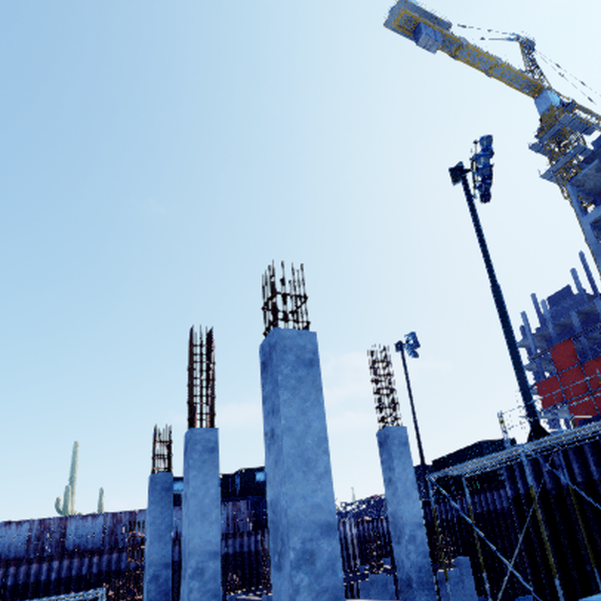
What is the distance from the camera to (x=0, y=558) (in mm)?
29635

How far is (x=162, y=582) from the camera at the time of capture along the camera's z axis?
12931 mm

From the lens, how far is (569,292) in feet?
237

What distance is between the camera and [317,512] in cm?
528

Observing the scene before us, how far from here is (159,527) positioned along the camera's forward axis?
13550 mm

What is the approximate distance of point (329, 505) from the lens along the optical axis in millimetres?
5374

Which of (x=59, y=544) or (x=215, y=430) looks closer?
(x=215, y=430)

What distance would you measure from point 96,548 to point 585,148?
5875 centimetres

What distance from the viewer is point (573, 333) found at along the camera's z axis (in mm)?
66269

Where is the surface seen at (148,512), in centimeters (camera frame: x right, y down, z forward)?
(-422, 611, 1388)

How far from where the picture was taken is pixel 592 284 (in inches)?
2696

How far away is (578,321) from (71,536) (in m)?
62.6

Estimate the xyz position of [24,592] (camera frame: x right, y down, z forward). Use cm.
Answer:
(-1486, 1614, 2736)

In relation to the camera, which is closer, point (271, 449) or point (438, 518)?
point (271, 449)

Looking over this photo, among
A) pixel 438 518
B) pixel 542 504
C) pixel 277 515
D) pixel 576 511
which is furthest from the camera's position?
pixel 438 518

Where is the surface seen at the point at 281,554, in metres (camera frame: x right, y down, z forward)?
(-0.18, 2.82, 5.15)

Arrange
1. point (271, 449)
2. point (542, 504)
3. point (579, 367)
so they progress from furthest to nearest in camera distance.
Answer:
point (579, 367) → point (542, 504) → point (271, 449)

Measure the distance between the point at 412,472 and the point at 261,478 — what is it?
30.7m

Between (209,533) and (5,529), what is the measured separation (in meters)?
27.9

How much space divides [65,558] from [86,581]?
5.77 ft

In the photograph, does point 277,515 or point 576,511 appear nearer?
point 277,515

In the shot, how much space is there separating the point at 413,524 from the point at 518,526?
4.19m

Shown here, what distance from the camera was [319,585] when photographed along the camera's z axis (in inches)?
193
